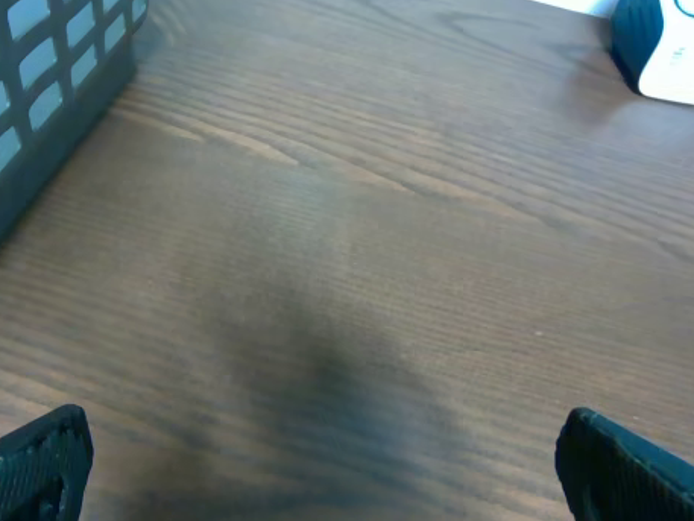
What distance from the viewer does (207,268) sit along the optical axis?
0.792 ft

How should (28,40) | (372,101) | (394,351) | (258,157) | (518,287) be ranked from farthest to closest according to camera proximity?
(372,101)
(258,157)
(518,287)
(394,351)
(28,40)

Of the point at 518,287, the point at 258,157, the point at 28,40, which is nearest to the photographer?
the point at 28,40

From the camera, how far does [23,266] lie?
8.67 inches

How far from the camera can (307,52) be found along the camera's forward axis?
1.239ft

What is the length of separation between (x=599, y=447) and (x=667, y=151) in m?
0.390

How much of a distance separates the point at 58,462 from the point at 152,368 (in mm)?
124

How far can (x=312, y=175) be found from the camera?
29.7 centimetres

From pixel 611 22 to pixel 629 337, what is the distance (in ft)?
1.332

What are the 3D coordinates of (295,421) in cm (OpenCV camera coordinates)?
(-2.2, 6.7, 20.5)

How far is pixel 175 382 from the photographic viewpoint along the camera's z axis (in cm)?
20.4

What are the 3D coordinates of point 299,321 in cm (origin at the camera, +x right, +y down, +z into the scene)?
(-2.3, 2.9, 23.5)

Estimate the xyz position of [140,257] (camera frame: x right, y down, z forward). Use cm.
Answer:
(-10.2, -0.1, 23.7)

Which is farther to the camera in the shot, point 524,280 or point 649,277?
point 649,277

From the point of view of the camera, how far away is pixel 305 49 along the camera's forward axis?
14.97 inches

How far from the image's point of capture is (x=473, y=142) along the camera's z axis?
0.350 m

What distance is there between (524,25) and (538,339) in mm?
356

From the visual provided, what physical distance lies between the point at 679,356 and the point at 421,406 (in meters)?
0.153

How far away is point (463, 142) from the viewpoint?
0.348 meters

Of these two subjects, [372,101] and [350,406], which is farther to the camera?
[372,101]

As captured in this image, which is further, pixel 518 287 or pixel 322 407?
pixel 518 287

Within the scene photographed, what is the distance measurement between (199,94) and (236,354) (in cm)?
19.0

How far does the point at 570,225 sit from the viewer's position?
0.317 metres
